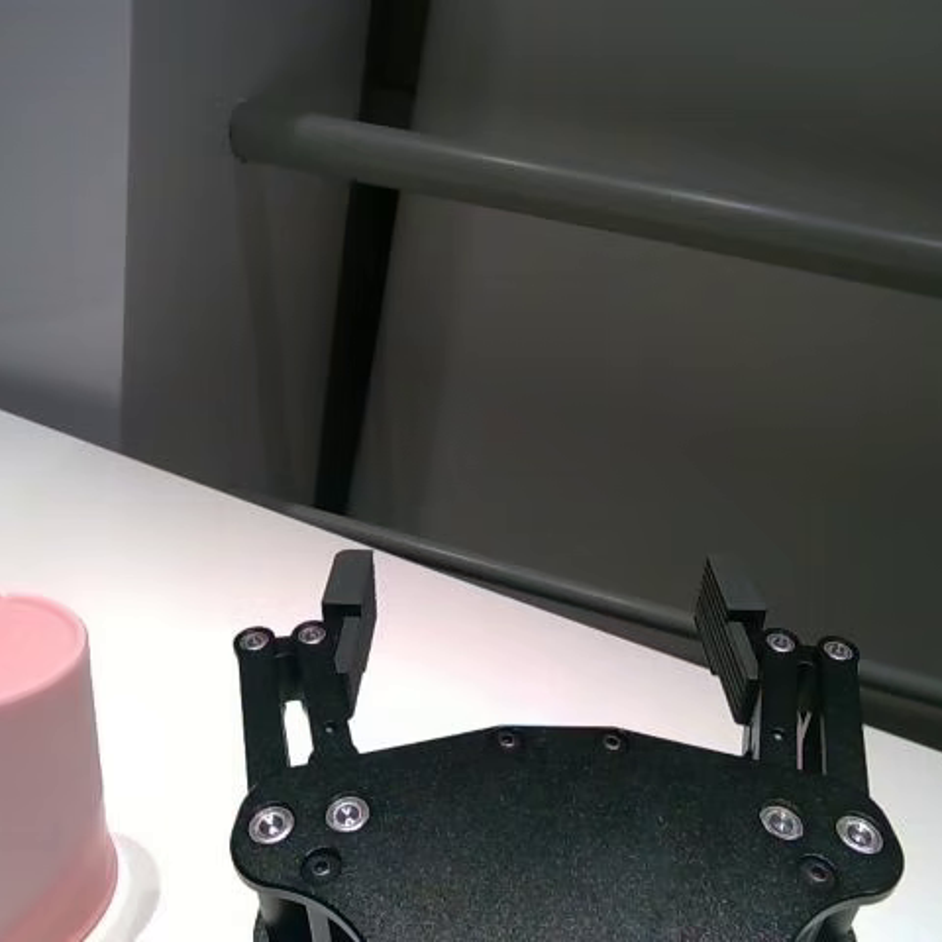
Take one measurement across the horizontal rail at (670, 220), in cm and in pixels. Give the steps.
Actual span ≈ 3.9 cm
Endpoints: (667, 241), (677, 189)
Span in pixels = √((677 - 667)² + (241 - 189)²) = 53 px
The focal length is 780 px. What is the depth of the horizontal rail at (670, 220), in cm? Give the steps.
Depth = focal length · actual span / span in pixels = 780 · 3.9 / 53 = 57.4 cm
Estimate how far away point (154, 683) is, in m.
0.32
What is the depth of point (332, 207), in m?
0.87
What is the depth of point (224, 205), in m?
0.67
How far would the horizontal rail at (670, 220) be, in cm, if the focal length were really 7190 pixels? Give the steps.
Depth = focal length · actual span / span in pixels = 7190 · 3.9 / 53 = 529.1 cm
